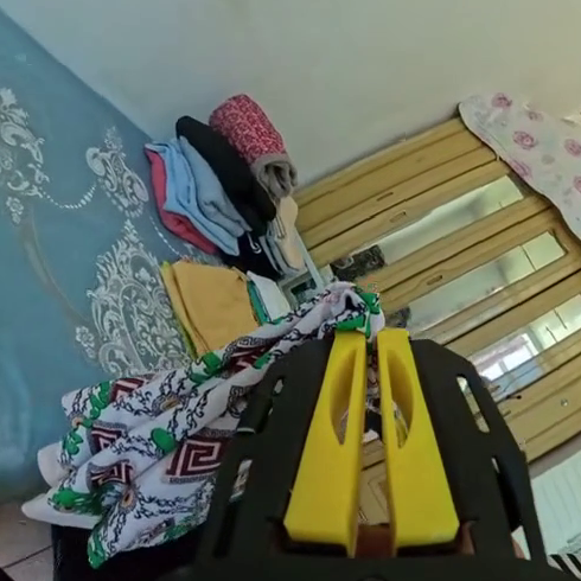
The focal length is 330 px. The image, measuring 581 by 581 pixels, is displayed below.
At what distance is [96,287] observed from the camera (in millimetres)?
563

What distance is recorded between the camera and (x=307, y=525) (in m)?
0.057

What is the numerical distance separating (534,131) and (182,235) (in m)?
1.736

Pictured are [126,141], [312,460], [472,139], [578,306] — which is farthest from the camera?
[472,139]

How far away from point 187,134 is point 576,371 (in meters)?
1.812

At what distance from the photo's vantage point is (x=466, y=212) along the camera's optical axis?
143.6cm

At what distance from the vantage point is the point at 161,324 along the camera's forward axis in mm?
687

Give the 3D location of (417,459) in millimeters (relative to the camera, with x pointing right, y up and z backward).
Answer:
(28, -38, -66)

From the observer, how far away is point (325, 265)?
1550mm

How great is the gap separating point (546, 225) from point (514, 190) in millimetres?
240

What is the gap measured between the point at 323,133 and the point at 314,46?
1.464 ft

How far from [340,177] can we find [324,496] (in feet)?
5.629

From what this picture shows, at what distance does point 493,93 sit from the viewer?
4.760ft

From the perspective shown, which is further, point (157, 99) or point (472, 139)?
point (472, 139)

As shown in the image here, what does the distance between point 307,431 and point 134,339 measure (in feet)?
1.913

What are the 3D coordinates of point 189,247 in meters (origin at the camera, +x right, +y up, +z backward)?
(-0.305, 0.133, -0.998)

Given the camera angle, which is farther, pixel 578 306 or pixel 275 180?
pixel 578 306

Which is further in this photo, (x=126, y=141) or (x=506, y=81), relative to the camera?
(x=506, y=81)

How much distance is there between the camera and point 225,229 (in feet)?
3.421

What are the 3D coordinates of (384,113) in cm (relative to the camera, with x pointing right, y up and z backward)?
(39.6, 84.5, -142.5)

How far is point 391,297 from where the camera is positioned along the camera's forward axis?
4.832 ft

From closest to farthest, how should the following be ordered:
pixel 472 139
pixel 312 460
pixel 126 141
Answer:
pixel 312 460 → pixel 126 141 → pixel 472 139

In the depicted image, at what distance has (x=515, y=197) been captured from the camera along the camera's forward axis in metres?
1.368
